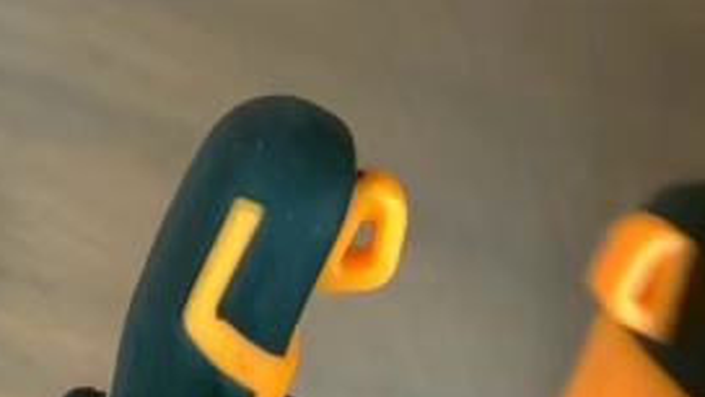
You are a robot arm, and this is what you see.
Q: distance between pixel [278, 299] and pixel [68, 341]? [meters] -> 0.216 metres.
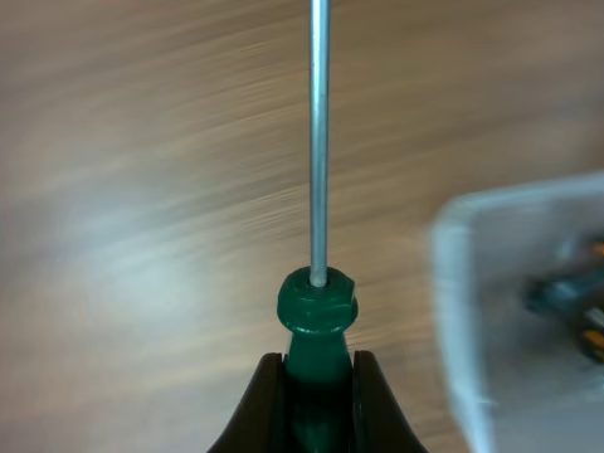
Q: distance between pixel [252, 408] and pixel [408, 412]? [meters] -> 0.300 metres.
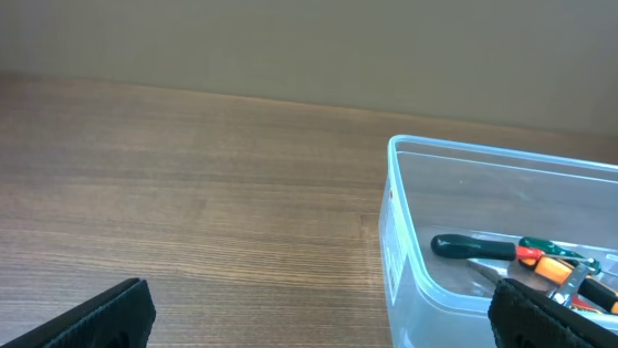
Q: distance between pixel [140, 76] and pixel [440, 345]? [meters] -> 0.567 metres.
